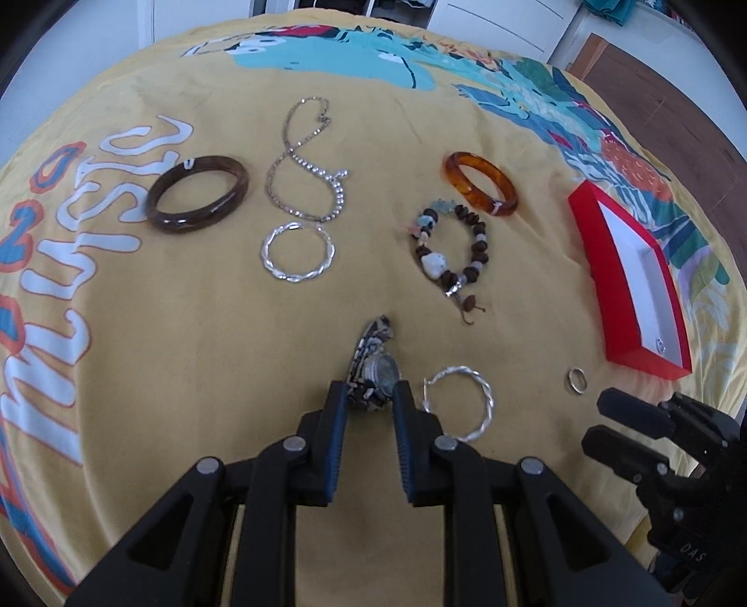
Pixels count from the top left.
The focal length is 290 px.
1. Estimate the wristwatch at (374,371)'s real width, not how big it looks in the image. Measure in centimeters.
about 2 cm
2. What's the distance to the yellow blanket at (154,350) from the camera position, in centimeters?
about 11 cm
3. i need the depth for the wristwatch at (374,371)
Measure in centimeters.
about 12 cm
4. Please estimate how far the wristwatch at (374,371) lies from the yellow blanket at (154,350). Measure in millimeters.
about 105 mm
